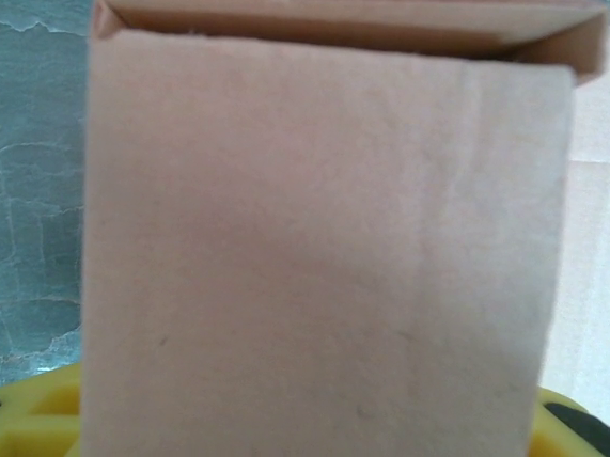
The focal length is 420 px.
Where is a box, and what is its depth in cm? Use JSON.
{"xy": [323, 243], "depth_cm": 4.8}
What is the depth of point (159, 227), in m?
0.049
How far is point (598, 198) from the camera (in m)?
0.184
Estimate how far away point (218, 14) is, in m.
0.048
